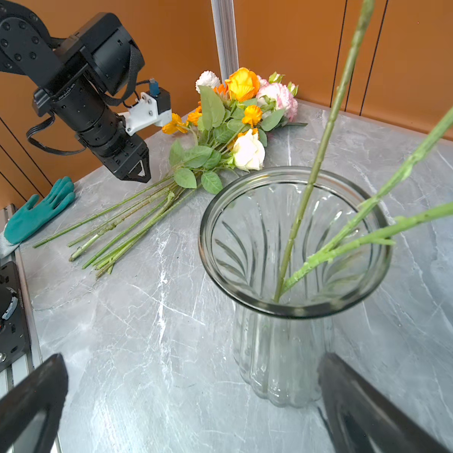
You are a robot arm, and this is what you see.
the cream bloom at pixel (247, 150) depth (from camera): 47 centimetres.
